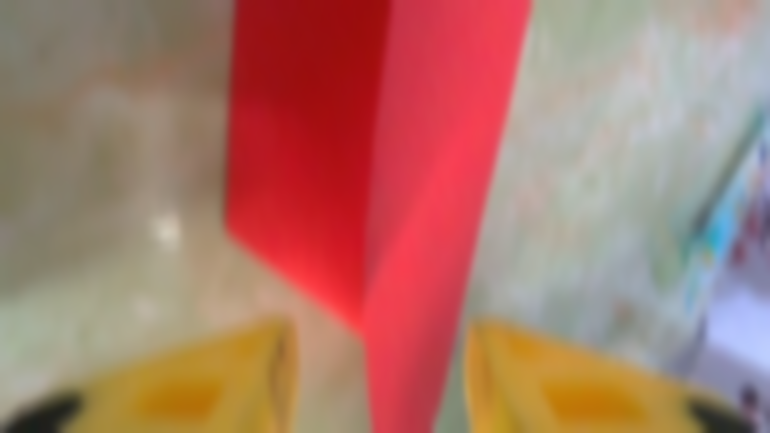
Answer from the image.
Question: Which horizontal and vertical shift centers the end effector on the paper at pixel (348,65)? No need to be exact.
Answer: Left: 0.01 meters and up: 0.04 meters.

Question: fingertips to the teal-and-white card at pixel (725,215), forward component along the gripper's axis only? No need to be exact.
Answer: 0.27 meters.

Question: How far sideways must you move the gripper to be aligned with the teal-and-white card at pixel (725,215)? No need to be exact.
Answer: Right: 0.26 meters.

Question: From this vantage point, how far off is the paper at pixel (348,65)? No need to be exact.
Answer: 0.09 meters.

